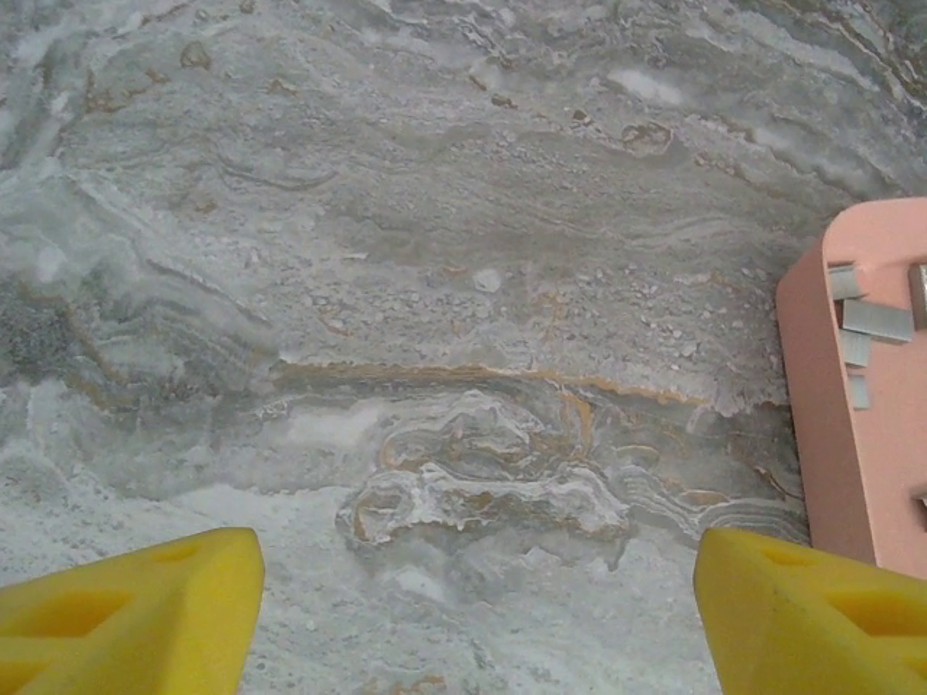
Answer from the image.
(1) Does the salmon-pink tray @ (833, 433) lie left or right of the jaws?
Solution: Looks like right.
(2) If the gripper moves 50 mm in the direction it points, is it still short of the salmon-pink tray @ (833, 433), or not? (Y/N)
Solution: Y
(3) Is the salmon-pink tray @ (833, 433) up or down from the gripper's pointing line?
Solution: Move down.
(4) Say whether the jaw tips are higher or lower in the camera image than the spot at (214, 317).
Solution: The jaw tips are lower in the camera image.
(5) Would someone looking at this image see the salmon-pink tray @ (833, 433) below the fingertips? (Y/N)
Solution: N.
